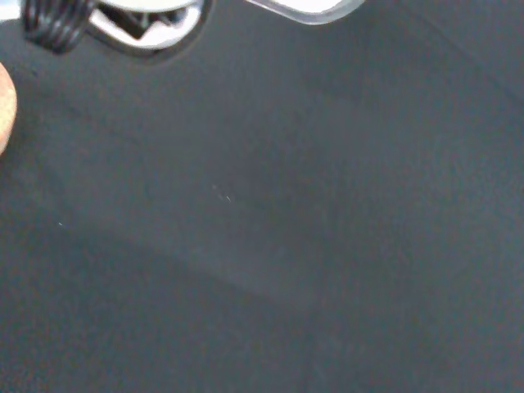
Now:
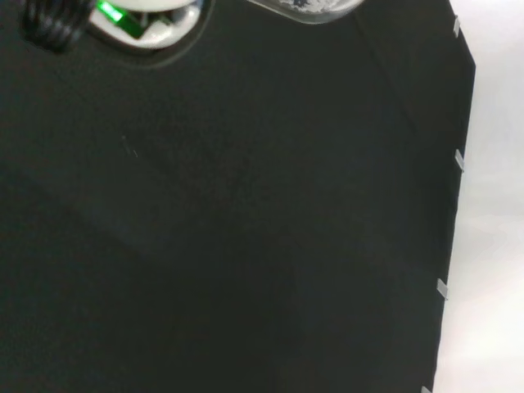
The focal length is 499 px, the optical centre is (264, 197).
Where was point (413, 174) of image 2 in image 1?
out of view
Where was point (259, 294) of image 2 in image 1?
[392, 314]
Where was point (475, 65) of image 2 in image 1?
out of view
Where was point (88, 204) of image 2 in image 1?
[194, 253]
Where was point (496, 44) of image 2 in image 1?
out of view
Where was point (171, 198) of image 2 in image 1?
[272, 233]
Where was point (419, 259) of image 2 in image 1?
out of view
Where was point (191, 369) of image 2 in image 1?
out of view
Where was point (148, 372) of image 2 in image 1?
out of view
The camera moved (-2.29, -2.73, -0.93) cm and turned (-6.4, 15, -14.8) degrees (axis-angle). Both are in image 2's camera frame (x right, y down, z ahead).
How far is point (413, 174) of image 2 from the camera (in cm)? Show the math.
Same point in image 1: out of view, so can't triangulate
Depth ≈ 74.8 cm
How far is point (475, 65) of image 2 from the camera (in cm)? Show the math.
Same point in image 1: out of view, so can't triangulate
Depth ≈ 101.9 cm
